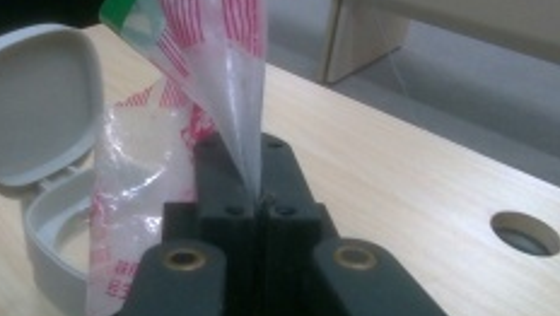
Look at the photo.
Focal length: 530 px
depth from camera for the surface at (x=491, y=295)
~387 millimeters
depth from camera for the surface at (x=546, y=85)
~2291 millimeters
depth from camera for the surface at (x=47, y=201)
~246 millimeters
